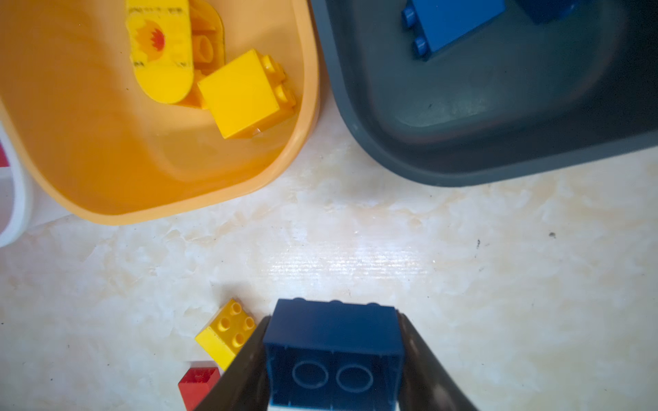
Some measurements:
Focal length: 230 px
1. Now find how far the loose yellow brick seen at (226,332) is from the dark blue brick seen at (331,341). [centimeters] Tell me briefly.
They're about 13.9 cm apart.
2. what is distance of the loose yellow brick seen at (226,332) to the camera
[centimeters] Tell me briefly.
Around 17.8 cm.
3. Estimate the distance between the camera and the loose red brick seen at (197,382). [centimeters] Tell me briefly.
I'd estimate 21.2 cm.
